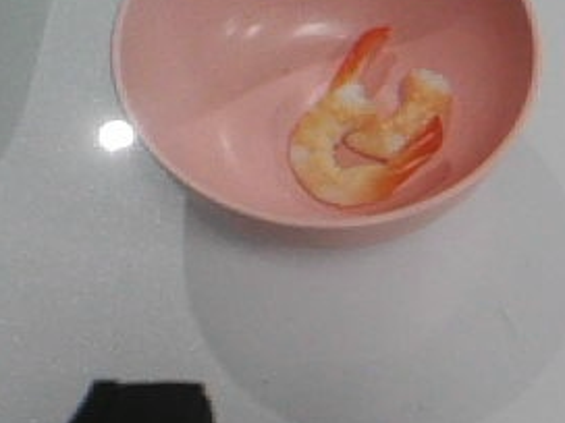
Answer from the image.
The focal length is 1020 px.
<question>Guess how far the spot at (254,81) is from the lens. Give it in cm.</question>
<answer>Depth: 37 centimeters.</answer>
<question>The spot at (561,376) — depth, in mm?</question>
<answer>The depth is 325 millimeters.</answer>
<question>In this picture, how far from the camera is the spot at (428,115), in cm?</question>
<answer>Looks like 35 centimeters.</answer>
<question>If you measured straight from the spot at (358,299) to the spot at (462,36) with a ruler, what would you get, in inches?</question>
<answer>The distance is about 4 inches.</answer>
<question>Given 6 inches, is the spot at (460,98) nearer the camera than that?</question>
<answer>no</answer>
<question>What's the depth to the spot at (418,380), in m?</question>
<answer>Roughly 0.33 meters.</answer>
